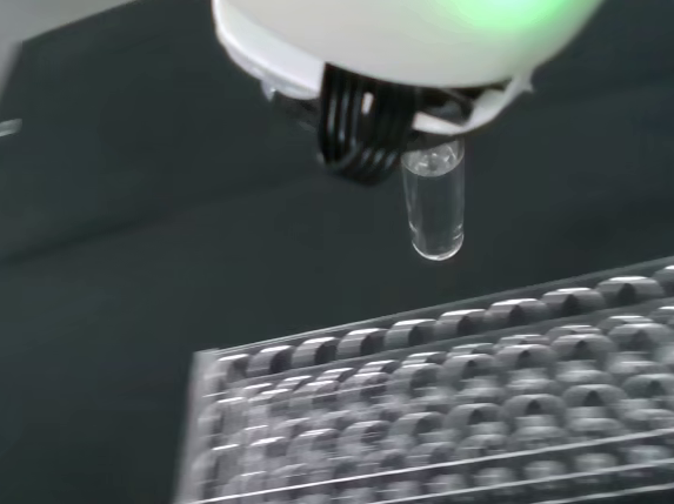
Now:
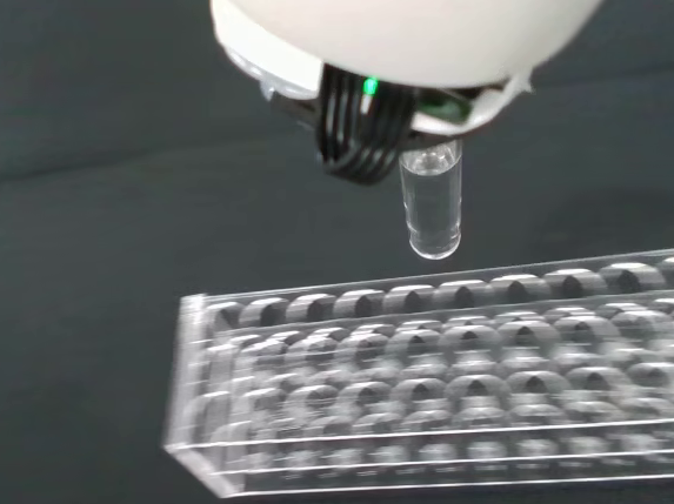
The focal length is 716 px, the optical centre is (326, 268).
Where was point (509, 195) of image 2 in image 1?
[503, 220]
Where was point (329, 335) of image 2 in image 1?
[339, 376]
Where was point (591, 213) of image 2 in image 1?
[584, 229]
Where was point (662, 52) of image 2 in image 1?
[643, 64]
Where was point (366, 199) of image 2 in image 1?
[364, 239]
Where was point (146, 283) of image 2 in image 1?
[160, 343]
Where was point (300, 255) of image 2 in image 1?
[304, 300]
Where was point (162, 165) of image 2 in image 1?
[170, 227]
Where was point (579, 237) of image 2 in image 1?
[574, 255]
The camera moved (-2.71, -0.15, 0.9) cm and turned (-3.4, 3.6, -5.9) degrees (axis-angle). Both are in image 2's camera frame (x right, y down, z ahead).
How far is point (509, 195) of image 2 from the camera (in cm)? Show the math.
Same point in image 1: (503, 220)
Lens distortion: small
Corrected for the turn = (503, 220) rotated by (3.4, -3.6, 5.9) degrees = (463, 194)
Parallax in x = 463 − 509 = -46 px
Pixels from centre = 463 − 326 = 137 px
Depth = (focal length × move right − pixels from centre × move ahead) ÷ parallax = (716 × (-2.71) − 137 × 0.9) ÷ (-46) = (-1940.36 − 123.3) ÷ (-46) = -2063.66 ÷ (-46) = 44.9 cm
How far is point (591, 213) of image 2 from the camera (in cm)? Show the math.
Same point in image 1: (584, 229)
Lens distortion: small
Corrected for the turn = (584, 229) rotated by (3.4, -3.6, 5.9) degrees = (540, 212)
Parallax in x = 540 − 591 = -51 px
Pixels from centre = 540 − 326 = 214 px
Depth = (focal length × move right − pixels from centre × move ahead) ÷ parallax = (716 × (-2.71) − 214 × 0.9) ÷ (-51) = (-1940.36 − 192.6) ÷ (-51) = -2132.96 ÷ (-51) = 41.8 cm
